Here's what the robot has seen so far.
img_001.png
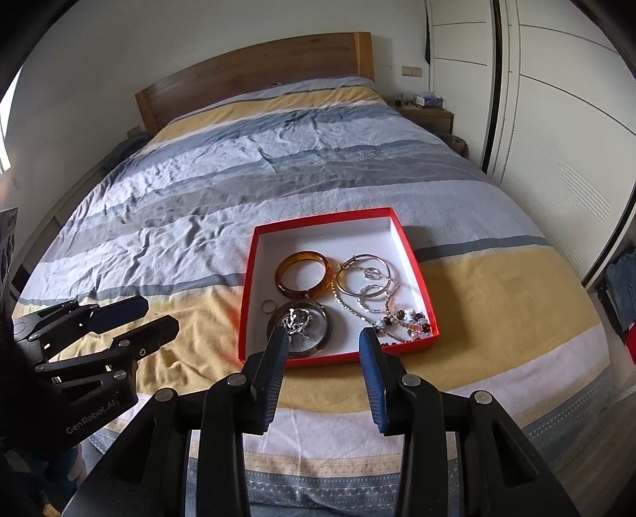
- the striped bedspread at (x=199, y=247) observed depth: 39.4 cm
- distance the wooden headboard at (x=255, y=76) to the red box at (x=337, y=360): 187.4 cm
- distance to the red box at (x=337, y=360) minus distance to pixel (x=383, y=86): -123.1 cm
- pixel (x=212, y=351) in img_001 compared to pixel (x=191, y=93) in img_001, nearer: Pixel (x=212, y=351) in img_001
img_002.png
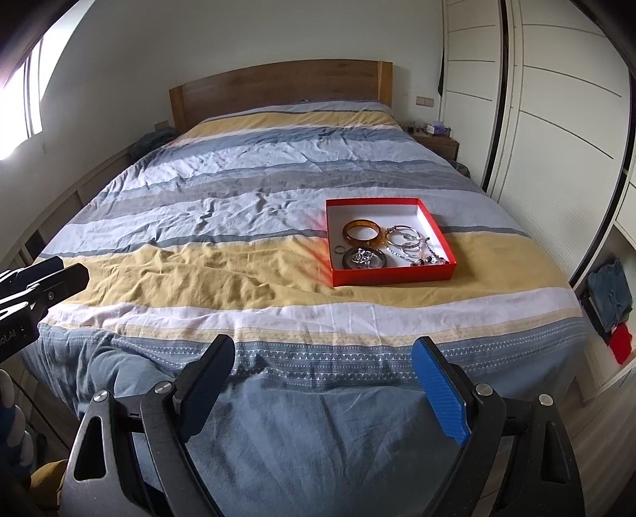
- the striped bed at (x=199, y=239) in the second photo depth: 46.7 cm
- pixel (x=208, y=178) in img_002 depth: 73.6 cm
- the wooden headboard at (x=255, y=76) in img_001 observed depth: 128.0 cm
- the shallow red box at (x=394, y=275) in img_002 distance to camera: 35.7 cm
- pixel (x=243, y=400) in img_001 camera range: 7.1 cm
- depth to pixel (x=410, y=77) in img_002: 148.9 cm
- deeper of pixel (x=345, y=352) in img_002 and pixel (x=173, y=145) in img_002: Pixel (x=173, y=145) in img_002
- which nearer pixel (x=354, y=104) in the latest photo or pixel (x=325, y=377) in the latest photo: Pixel (x=325, y=377) in the latest photo
